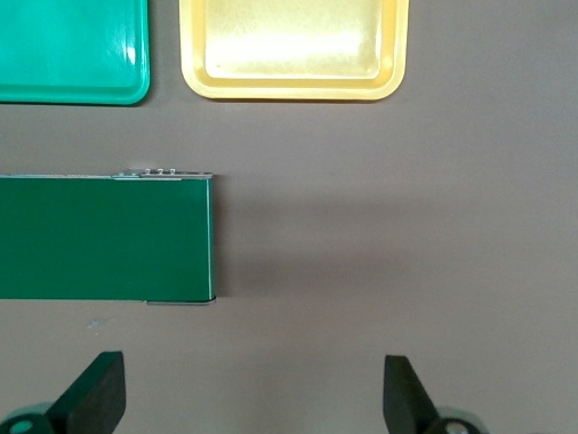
depth of the spot at pixel (x=127, y=93) - 21.0 inches
distance from the spot at pixel (x=94, y=199) to the spot at pixel (x=502, y=169) - 20.0 inches
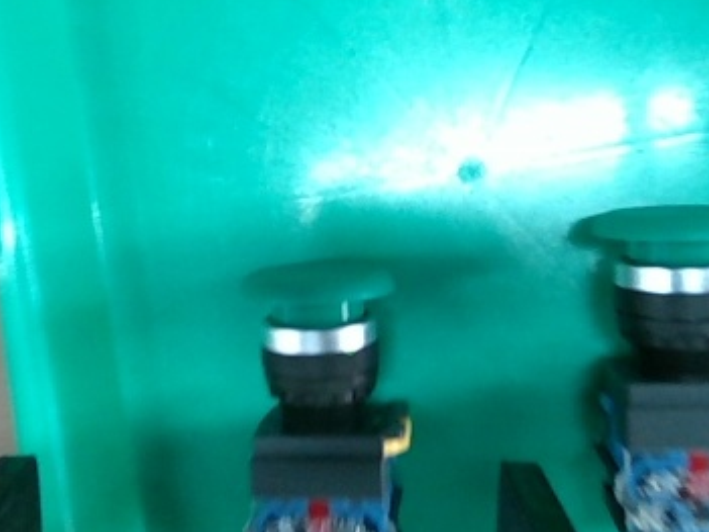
depth of the spot at pixel (x=388, y=92) - 8.3 inches
distance from the spot at pixel (x=491, y=363) to the spot at pixel (x=174, y=203) - 3.9 inches
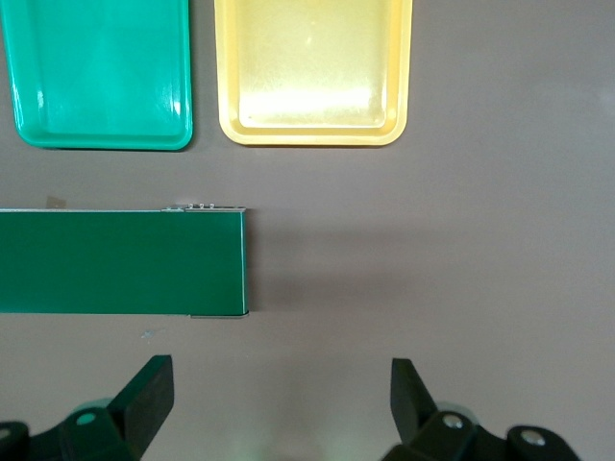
depth of the spot at pixel (x=239, y=143) - 20.9 inches
distance from the spot at pixel (x=239, y=143) to the spot at pixel (x=535, y=77) - 17.3 inches
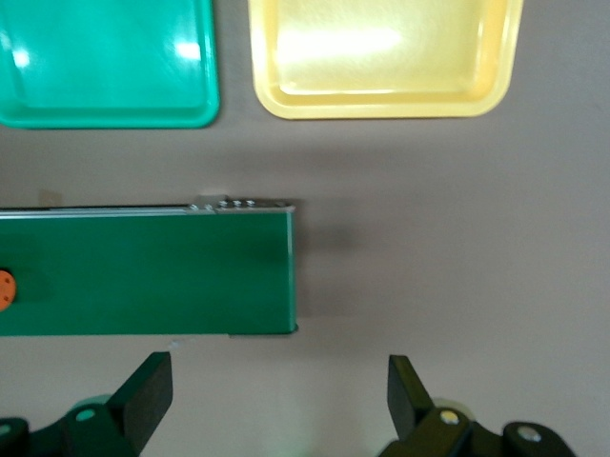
depth of the spot at pixel (x=447, y=334) - 20.3 inches
distance from the spot at pixel (x=498, y=295) to the spot at pixel (x=373, y=238) - 7.6 inches
